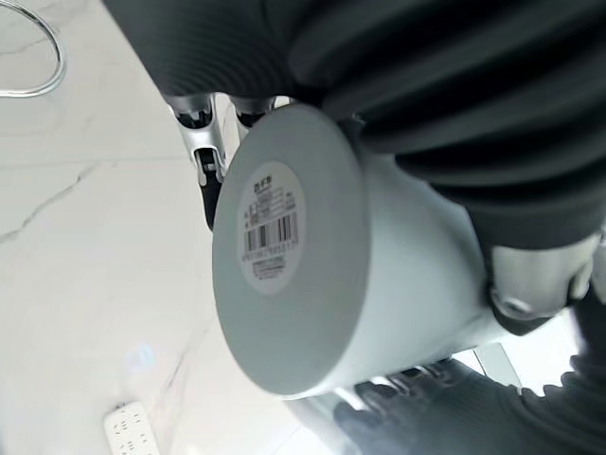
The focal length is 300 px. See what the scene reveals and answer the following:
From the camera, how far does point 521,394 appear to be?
0.106 m

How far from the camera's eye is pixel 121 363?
599 millimetres

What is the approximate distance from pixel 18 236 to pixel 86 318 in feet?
0.673

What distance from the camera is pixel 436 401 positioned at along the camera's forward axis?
0.115 meters

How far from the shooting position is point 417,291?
0.079 m

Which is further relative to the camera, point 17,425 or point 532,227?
point 17,425

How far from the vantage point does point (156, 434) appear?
1.948 feet

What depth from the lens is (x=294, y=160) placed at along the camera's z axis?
87 mm

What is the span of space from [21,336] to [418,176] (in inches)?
28.85

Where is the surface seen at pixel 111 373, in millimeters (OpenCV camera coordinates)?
(-394, 259, 583)

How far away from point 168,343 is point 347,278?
27.93 inches

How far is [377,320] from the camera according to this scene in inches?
2.90

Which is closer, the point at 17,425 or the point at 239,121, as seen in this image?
the point at 239,121

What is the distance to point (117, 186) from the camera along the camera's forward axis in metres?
0.719

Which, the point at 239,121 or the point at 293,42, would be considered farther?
the point at 239,121

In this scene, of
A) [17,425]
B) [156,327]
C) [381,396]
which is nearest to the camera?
[381,396]

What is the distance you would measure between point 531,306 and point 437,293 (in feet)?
0.096

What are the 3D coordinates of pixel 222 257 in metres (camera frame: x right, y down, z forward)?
(-0.035, 0.006, 0.118)

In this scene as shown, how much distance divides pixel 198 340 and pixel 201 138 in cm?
67.8

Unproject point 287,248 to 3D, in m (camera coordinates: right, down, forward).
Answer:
(-0.007, 0.002, 0.089)

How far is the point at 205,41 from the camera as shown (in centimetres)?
6.8

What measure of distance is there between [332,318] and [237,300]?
4.6cm

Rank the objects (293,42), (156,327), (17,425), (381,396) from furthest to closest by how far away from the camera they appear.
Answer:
(156,327)
(17,425)
(381,396)
(293,42)
